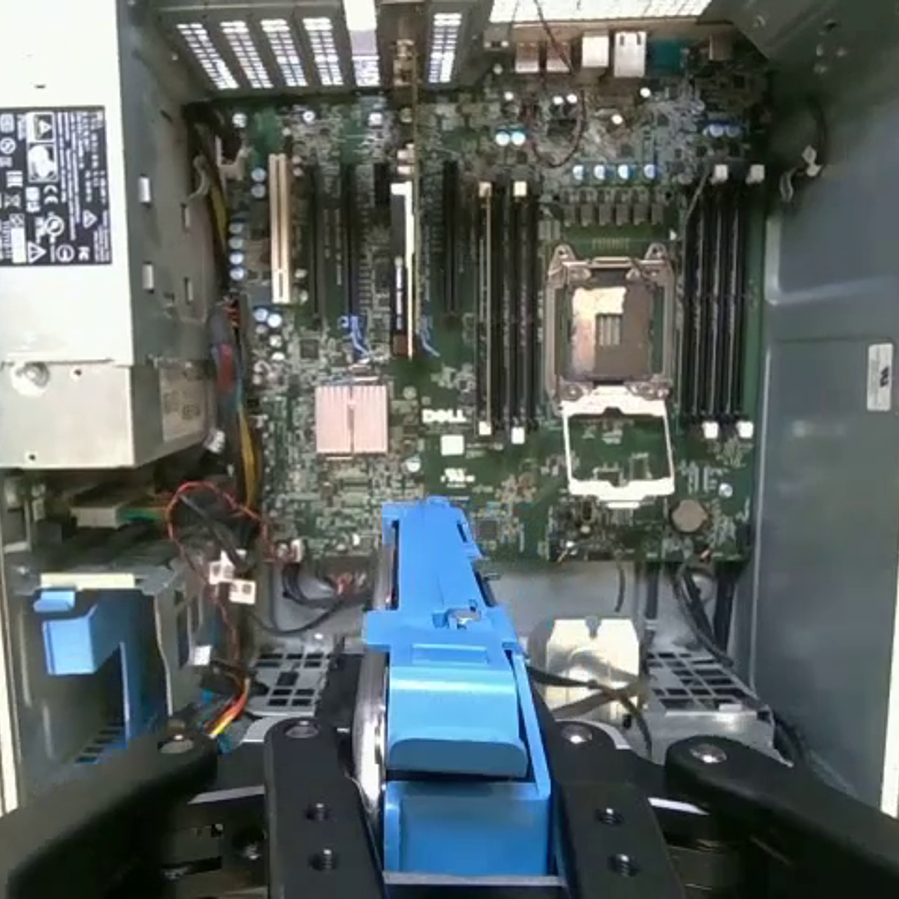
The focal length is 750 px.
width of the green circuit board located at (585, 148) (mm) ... 310
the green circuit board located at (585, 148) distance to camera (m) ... 0.44
